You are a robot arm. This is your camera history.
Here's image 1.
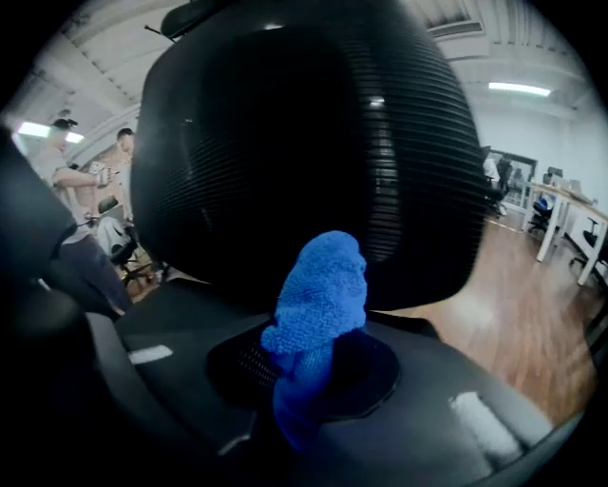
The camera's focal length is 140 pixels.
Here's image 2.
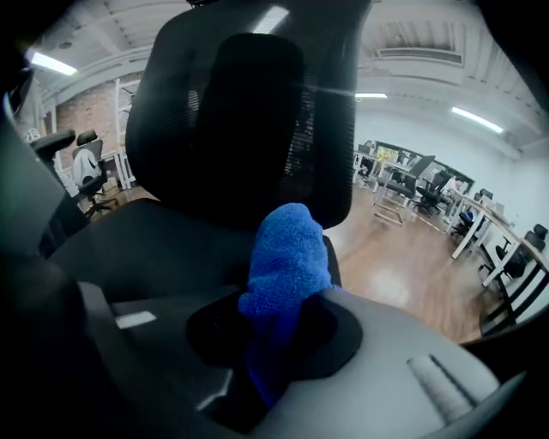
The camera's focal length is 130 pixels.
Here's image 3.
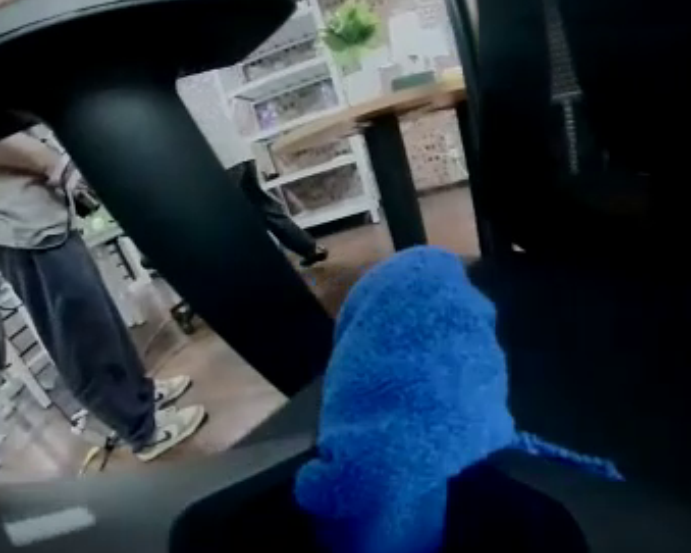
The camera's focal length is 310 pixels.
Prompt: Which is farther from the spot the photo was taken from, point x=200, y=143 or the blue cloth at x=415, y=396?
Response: point x=200, y=143

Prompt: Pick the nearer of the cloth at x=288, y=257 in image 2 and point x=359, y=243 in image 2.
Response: cloth at x=288, y=257 in image 2

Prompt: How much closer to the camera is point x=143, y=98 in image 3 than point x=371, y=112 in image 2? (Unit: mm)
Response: 2446

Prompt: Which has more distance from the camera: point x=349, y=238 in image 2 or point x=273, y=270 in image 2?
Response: point x=349, y=238 in image 2

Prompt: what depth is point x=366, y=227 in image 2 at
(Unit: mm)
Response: 1254

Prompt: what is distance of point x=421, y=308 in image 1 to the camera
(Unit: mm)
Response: 617

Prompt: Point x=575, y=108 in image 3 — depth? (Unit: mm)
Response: 153

